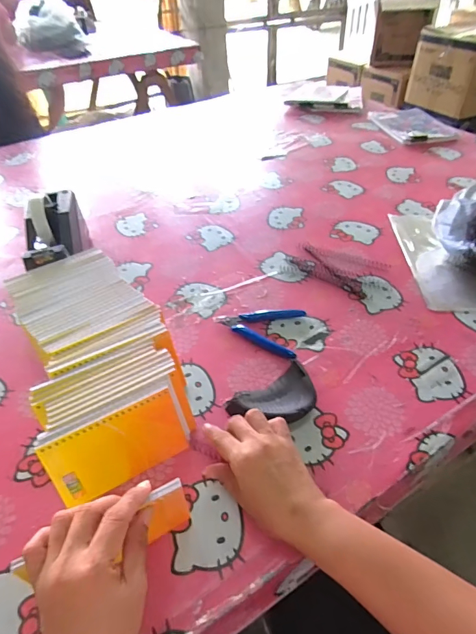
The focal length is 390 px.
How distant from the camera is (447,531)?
1.089 meters

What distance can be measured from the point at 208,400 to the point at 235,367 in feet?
0.196

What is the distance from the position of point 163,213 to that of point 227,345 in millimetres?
376

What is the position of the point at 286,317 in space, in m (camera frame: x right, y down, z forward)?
(0.070, 0.000, 0.565)

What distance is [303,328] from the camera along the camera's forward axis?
54.7 centimetres

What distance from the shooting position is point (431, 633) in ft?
0.952

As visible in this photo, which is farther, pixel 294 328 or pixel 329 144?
pixel 329 144

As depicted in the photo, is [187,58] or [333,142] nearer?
[333,142]

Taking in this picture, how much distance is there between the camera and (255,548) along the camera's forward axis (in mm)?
360

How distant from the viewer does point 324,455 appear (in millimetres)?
420

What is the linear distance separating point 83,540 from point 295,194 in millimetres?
716

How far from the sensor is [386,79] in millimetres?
2032

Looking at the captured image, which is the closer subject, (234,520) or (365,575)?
(365,575)

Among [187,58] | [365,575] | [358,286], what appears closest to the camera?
[365,575]

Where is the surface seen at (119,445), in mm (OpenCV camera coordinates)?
(-120, 129, 397)

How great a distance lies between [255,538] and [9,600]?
0.711 ft

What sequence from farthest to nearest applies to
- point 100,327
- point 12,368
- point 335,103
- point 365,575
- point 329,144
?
point 335,103 → point 329,144 → point 12,368 → point 100,327 → point 365,575

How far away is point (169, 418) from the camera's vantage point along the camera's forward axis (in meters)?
0.408

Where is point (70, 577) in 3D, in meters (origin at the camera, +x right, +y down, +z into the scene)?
(-0.108, 0.168, 0.254)

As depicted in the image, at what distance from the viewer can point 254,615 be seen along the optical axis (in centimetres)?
38.1

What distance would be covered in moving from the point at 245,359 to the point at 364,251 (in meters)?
0.302

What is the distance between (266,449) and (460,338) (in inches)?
12.91

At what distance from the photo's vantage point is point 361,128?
1.074 m
